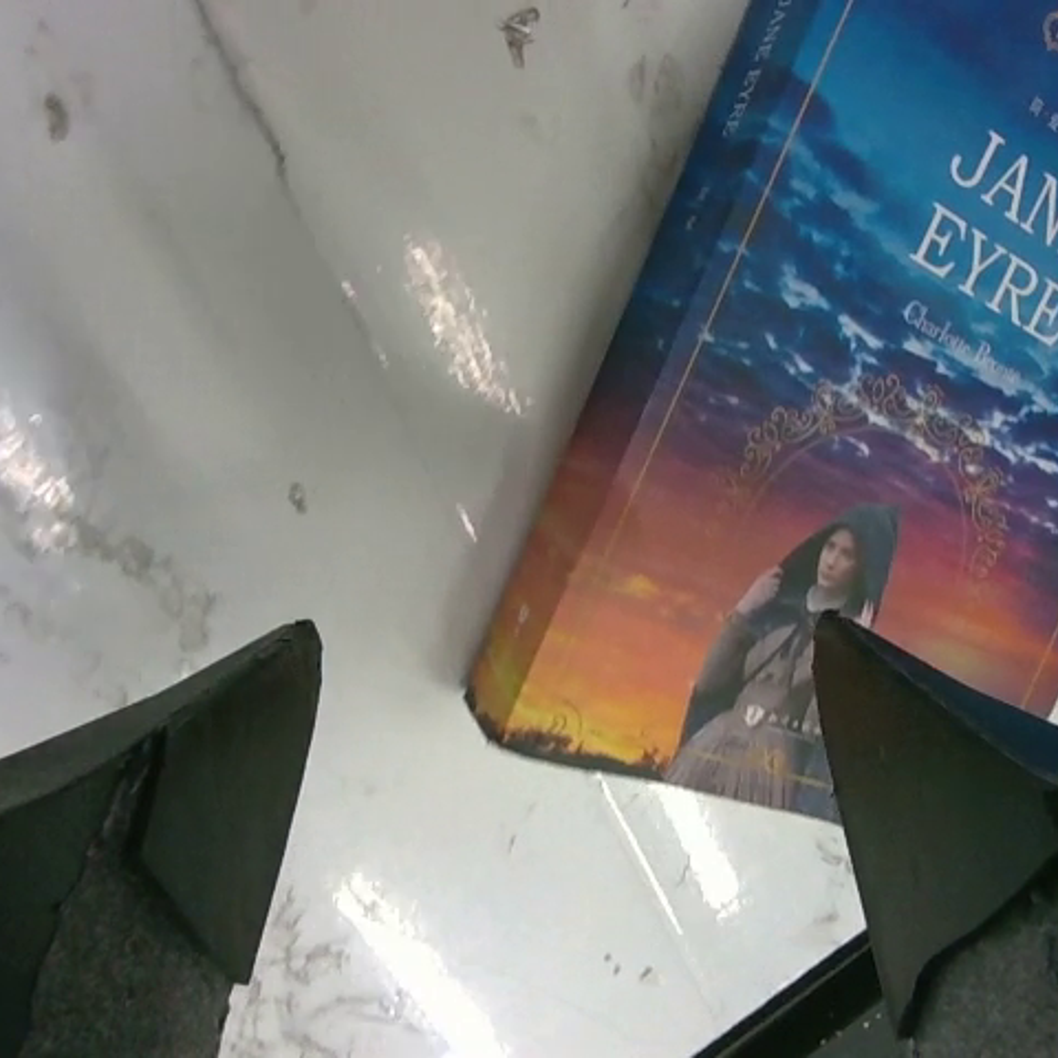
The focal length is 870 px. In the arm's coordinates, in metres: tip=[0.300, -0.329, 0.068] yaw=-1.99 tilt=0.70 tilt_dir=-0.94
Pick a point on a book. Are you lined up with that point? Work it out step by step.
Book: at (955, 247)
Going straight down, the gripper lands at: (473, 549)
Offset right in the picture ~ 0.105 m
Offset up in the picture ~ 0.066 m
Picture right, in the arm's axes = (cos(yaw), sin(yaw)) = (cos(-1.99), sin(-1.99)) = (-0.407, -0.913)
Picture up, in the arm's axes = (-sin(yaw), cos(yaw)) = (0.913, -0.407)
Move = offset right * picture right + offset up * picture up = 0.105 * (-0.407, -0.913) + 0.066 * (0.913, -0.407) = (0.018, -0.123) m
New position = tip + move = (0.300, -0.329) + (0.018, -0.123) = (0.318, -0.452) m
Length of the move = sqrt(0.018**2 + (-0.123)**2) = 0.124 m
Lined up (within 0.02 m)? 0.124 >= 0.02, so no
